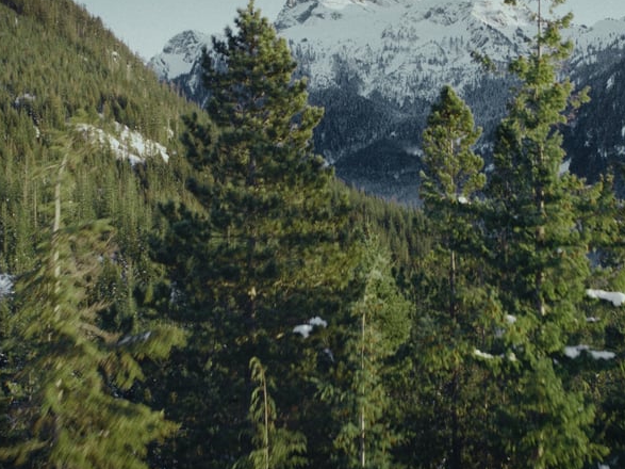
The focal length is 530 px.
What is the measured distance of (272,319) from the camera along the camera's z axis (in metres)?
17.4

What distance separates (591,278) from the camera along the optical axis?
35.6 feet

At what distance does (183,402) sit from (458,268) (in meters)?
10.9

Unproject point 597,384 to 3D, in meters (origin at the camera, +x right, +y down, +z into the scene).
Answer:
(12.31, 6.44, 21.83)

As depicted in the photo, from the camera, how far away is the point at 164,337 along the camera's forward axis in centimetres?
755

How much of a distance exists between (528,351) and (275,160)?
32.7 ft

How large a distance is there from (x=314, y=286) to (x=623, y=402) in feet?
31.8

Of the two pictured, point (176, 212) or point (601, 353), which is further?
point (176, 212)

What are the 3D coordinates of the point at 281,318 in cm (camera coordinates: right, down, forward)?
(-96, 274, 1752)

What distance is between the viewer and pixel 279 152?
17.0 metres

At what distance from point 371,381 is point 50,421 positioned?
7.07m

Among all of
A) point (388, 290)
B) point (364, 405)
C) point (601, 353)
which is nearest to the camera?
point (601, 353)

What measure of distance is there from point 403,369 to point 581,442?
856cm

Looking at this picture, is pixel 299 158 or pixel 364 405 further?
pixel 299 158

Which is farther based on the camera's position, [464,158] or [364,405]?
[464,158]

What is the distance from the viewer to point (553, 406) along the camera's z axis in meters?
9.60

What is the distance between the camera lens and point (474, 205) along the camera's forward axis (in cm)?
1136

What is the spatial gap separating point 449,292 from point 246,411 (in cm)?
756

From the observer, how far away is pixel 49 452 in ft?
24.2

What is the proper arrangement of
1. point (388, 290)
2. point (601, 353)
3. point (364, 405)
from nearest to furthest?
1. point (601, 353)
2. point (364, 405)
3. point (388, 290)

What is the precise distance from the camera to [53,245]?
24.5ft

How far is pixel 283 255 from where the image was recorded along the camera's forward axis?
57.4ft

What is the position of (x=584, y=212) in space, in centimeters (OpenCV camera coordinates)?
(546, -44, 1016)
